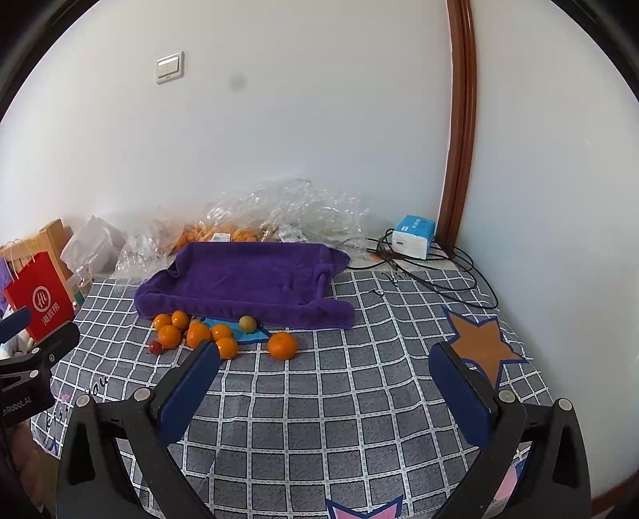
1. depth of the point at (248, 280)
Give it in cm. Return JSON.
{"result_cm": 47.0}
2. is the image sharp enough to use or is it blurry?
It's sharp enough to use, with the table pattern and objects clearly in focus.
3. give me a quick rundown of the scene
A table with a grey and white checked cloth with star shapes sits in a corner against white walls. On it are a bunched purple cloth, a group of small orange fruits, clear plastic bags, a blue and white box with black cables, and a red bag on the left. Dark gripper jaws with blue pads come in from both sides of the frame.
4. Is the camera closer to the surface at (341, 130) than to the surface at (368, 401)? Return JSON.
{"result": false}
5. Could you check if the surface at (490, 204) is closer to the camera than 30 cm? Return JSON.
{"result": false}
6. Taking depth into account, what's the distance between the point at (248, 280) and the surface at (368, 401)? Give it in cm. Return JSON.
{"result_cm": 32.0}
